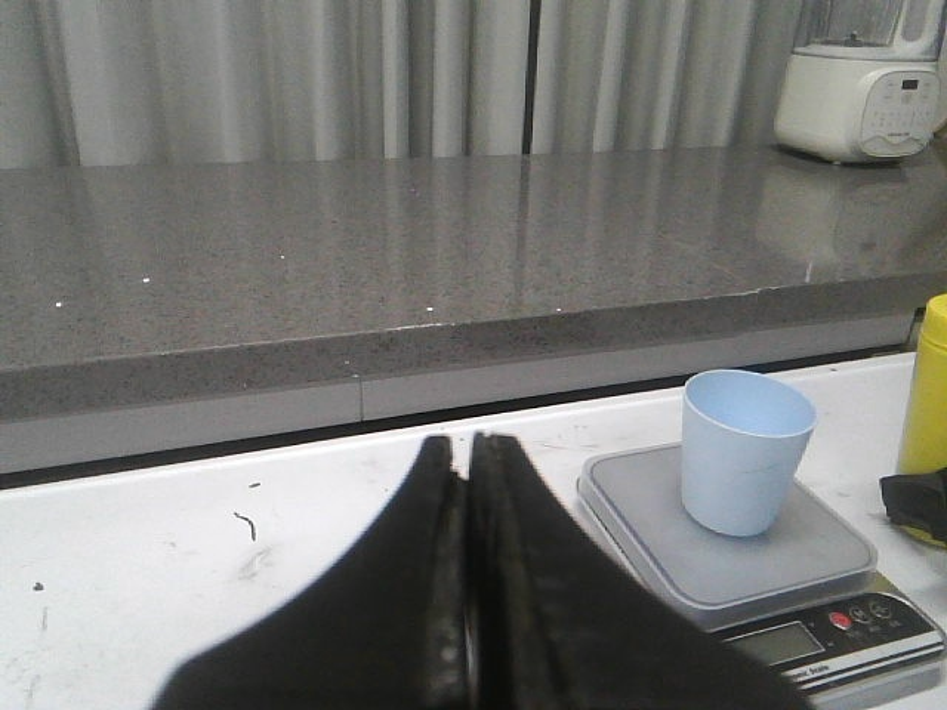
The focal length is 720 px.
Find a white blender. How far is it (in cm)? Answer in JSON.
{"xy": [860, 96], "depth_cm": 112.4}
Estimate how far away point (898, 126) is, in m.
1.144
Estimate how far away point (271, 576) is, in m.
0.464
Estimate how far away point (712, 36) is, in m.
1.285
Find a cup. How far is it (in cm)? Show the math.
Location: (737, 459)
Edges: (708, 527), (759, 374)
Size in pixels = √((759 − 708)² + (527 − 374)²) = 161 px
Real size ≈ 10.2 cm
Depth = focal length × real size / size in pixels = 720 × 10.2 / 161 = 45.6 cm
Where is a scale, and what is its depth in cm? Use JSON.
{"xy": [796, 595], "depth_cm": 42.2}
